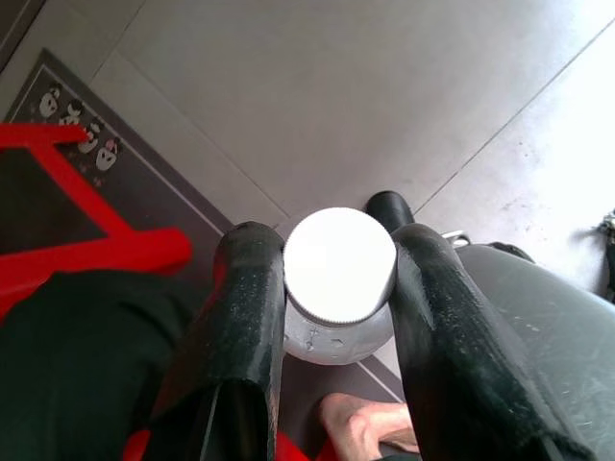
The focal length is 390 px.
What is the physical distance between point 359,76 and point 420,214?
9.38 inches

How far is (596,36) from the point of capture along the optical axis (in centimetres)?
54.2

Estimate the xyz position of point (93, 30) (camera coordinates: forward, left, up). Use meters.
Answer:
(0.693, 0.392, 0.356)

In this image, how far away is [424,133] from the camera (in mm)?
602

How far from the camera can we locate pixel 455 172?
60.3cm

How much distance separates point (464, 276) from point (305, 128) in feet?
1.927

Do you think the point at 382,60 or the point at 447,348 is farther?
the point at 382,60

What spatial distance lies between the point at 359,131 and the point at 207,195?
0.286 m

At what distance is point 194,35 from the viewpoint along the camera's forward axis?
653 millimetres

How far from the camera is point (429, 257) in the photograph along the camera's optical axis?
0.082m

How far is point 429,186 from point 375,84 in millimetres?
181

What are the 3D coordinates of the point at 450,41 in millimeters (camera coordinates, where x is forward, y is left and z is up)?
(578, -207, 278)

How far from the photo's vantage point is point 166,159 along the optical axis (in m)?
0.691

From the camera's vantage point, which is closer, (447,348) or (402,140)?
(447,348)

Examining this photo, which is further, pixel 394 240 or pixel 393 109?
pixel 393 109

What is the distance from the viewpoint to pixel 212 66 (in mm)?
653

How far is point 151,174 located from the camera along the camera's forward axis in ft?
2.274
